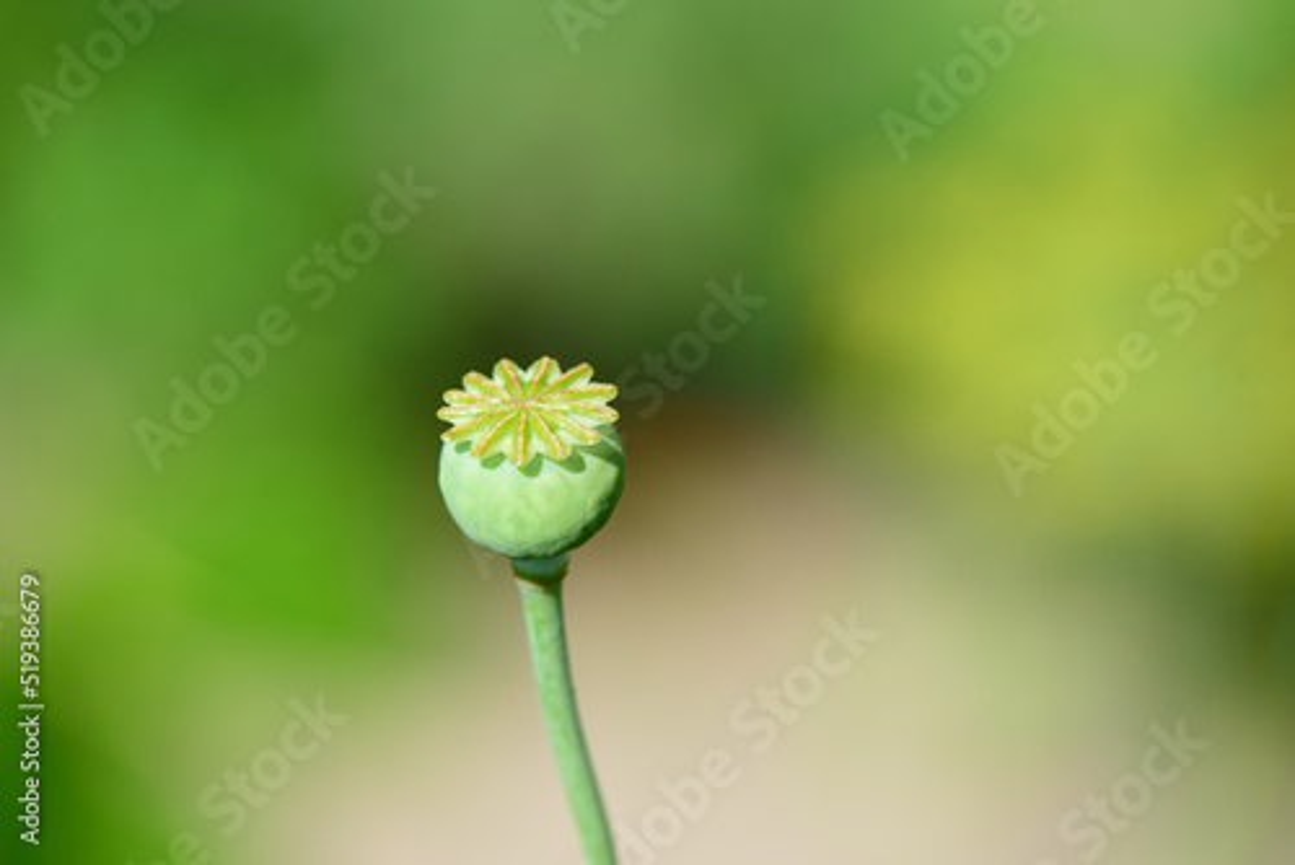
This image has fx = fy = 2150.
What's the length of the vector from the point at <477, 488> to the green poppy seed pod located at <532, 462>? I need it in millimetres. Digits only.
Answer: 11
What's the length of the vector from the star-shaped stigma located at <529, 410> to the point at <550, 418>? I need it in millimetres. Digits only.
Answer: 5
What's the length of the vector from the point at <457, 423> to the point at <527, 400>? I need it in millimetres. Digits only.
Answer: 14
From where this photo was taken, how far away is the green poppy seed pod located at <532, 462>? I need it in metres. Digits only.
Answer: 0.382
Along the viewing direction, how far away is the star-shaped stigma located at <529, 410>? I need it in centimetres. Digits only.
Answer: 38.4
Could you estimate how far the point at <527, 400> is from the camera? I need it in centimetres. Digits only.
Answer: 38.6
